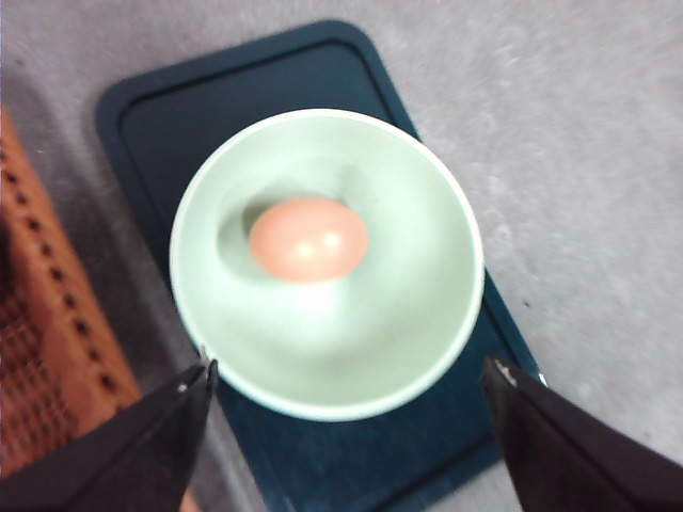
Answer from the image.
Input: What's the depth of pixel (414, 496) in this frame in cm? Number only.
Output: 25.3
Input: What's the depth of pixel (644, 19) in this frame in cm? Number only.
Output: 36.4
Input: What's the depth of pixel (165, 326) in this frame in cm? Number only.
Output: 24.5
Input: What's the depth of pixel (46, 319) in this frame in cm? Number only.
Output: 19.3
Input: What's the depth of pixel (632, 355) in this frame in cm? Number only.
Output: 30.4
